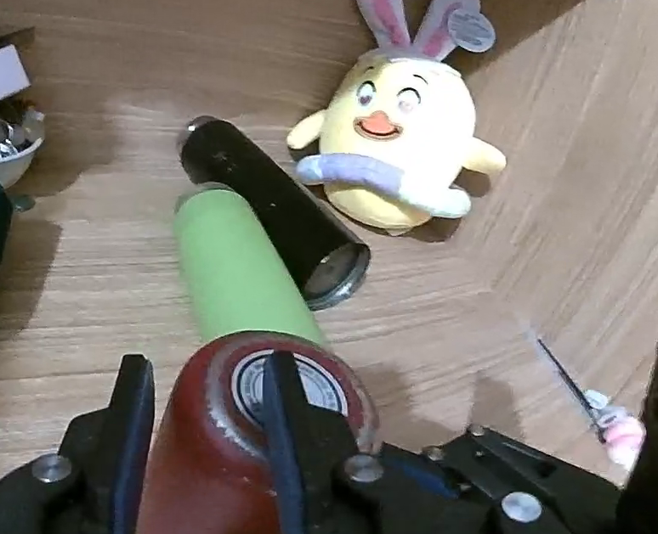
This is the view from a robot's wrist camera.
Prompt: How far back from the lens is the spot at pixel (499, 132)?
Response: 52.1 centimeters from the camera.

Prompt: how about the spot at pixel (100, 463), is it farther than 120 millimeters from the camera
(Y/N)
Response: N

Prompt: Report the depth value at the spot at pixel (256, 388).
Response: It's about 13.2 centimeters away.

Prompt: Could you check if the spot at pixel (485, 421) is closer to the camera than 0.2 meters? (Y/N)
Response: N

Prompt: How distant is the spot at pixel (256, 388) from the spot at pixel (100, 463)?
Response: Around 5.5 centimeters.

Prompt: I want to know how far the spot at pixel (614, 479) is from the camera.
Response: About 36.8 centimeters from the camera.

